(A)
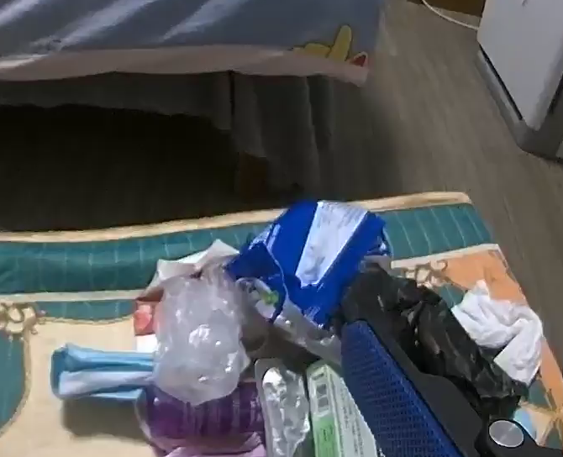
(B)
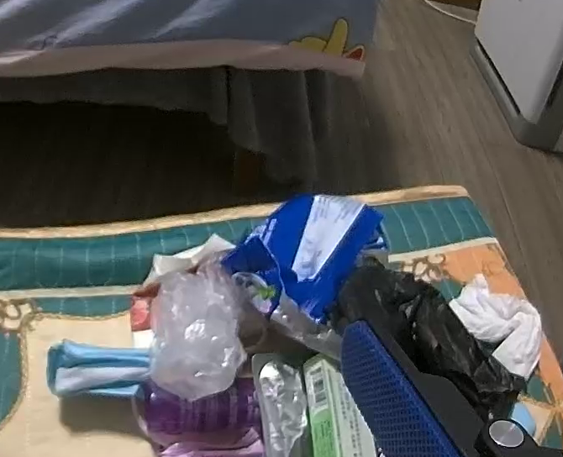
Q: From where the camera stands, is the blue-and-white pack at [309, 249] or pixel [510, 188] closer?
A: The blue-and-white pack at [309, 249]
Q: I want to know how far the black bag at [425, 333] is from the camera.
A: Approx. 30.0 centimeters
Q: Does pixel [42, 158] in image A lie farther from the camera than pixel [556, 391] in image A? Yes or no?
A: Yes
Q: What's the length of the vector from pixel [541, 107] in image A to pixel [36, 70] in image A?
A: Approx. 89.9 centimeters
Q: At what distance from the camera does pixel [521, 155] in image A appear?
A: Approx. 97.1 centimeters
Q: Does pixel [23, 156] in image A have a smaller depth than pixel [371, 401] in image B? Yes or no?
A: No
